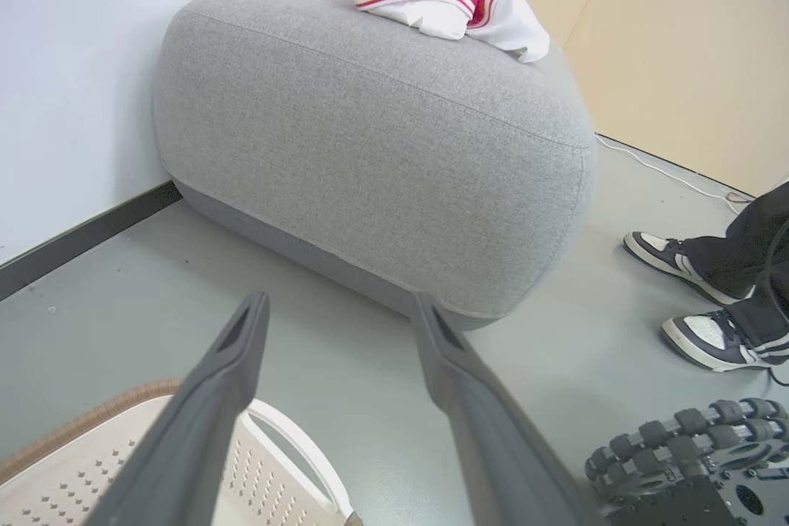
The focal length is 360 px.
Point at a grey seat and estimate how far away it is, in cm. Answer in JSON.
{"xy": [376, 153], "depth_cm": 37.5}
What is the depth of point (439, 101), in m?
0.347
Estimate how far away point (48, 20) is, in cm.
35.9
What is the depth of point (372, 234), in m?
0.428
